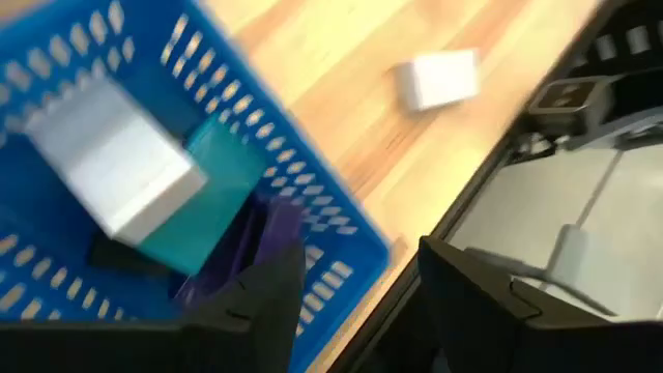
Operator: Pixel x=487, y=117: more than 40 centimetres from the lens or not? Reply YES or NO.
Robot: NO
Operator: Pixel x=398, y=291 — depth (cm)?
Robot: 25 centimetres
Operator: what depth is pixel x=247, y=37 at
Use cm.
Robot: 18 centimetres
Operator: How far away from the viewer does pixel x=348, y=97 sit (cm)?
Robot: 22 centimetres
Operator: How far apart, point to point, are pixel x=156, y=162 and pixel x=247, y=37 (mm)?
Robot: 98 millimetres
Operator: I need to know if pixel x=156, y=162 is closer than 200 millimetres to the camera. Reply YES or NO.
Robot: YES
